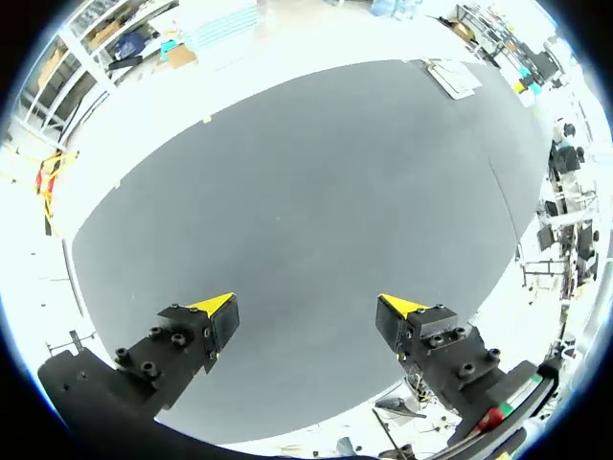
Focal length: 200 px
> Find which of point [415, 117] and point [331, 309] lies farther from the camera.
Point [415, 117].
> Give the 3D distance separating point [144, 206] and point [294, 229]. I need it in meters.
0.317 m.
> Work out which of point [294, 229] and point [445, 99] is closer to the camera.
Point [294, 229].
> Distance of point [465, 206] relative to point [415, 117]? I need it in meters.
0.237 m.
